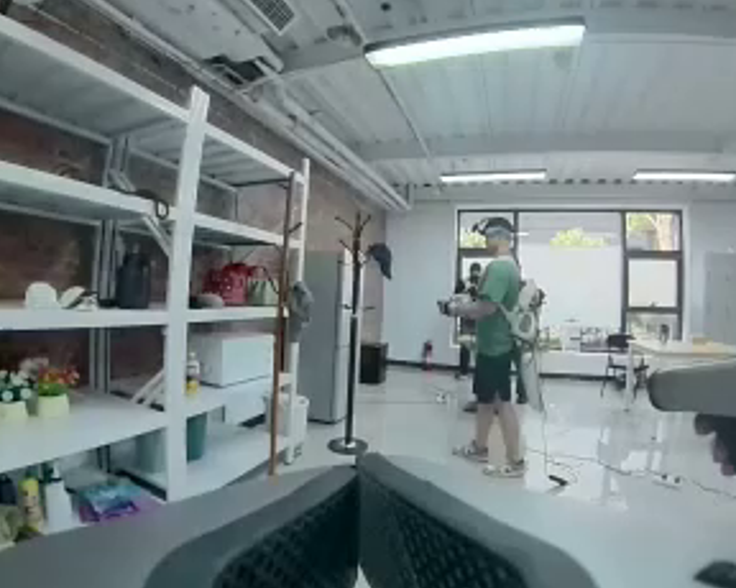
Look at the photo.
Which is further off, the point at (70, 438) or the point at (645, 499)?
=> The point at (645, 499)
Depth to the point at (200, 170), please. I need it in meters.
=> 2.20 m
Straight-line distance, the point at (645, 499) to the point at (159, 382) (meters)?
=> 2.71 m
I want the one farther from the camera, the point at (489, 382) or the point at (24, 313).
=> The point at (489, 382)
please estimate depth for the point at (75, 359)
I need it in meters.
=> 1.60 m
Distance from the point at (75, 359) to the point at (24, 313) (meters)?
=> 0.89 m
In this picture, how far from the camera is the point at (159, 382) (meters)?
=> 1.50 m
